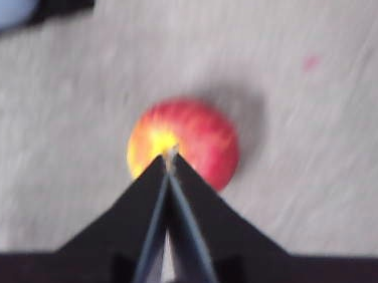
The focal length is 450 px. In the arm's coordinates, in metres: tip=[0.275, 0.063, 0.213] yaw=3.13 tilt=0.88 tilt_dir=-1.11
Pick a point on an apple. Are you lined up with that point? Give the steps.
Apple: pixel (188, 138)
Where the gripper would land, going straight down: (316, 222)
Offset right in the picture ~ -0.061 m
Offset up in the picture ~ 0.046 m
Picture right, in the arm's axes = (cos(yaw), sin(yaw)) = (cos(3.13), sin(3.13)) = (-1.000, 0.012)
Picture up, in the arm's axes = (-sin(yaw), cos(yaw)) = (-0.012, -1.000)
Move = offset right * picture right + offset up * picture up = -0.061 * (-1.000, 0.012) + 0.046 * (-0.012, -1.000) = (0.060, -0.047) m
Target = tip + move = (0.275, 0.063) + (0.060, -0.047) = (0.335, 0.016) m
Distance to move = sqrt(0.060**2 + (-0.047)**2) = 0.076 m
Lined up (within 0.02 m)? 0.076 >= 0.02, so no
